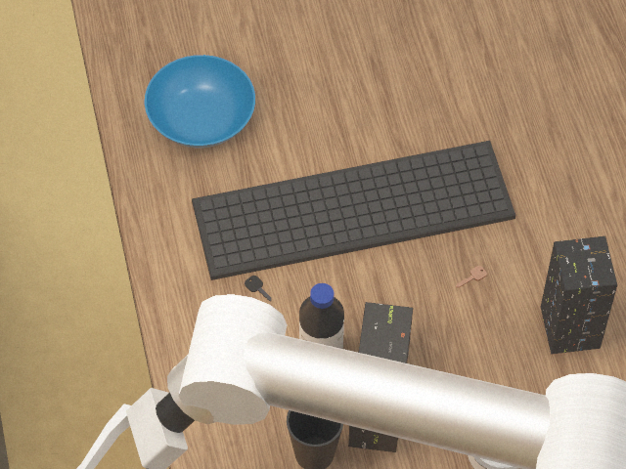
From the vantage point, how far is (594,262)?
2.537 metres

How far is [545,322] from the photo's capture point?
8.782 feet

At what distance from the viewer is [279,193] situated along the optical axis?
277.4 cm

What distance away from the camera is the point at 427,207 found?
9.066 ft

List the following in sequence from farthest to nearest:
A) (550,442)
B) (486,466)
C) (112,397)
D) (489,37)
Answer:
(112,397) > (489,37) > (486,466) > (550,442)

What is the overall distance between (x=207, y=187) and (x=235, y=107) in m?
0.135

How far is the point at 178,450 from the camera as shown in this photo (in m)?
2.246

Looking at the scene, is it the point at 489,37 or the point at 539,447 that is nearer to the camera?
the point at 539,447

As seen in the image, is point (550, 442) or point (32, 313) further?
point (32, 313)

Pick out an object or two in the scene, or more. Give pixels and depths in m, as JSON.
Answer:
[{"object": "cup", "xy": [313, 440], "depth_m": 2.589}]

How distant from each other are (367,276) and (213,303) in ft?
1.811

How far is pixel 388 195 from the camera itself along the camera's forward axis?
2773 mm

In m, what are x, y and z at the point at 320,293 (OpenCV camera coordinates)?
(0.009, 0.075, 2.517)

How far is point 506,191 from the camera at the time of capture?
2781mm

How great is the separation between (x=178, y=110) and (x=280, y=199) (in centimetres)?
21.8

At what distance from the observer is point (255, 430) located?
2.601 metres

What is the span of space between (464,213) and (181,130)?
16.74 inches

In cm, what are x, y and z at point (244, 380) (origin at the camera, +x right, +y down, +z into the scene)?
(-7.5, 15.8, 215.0)
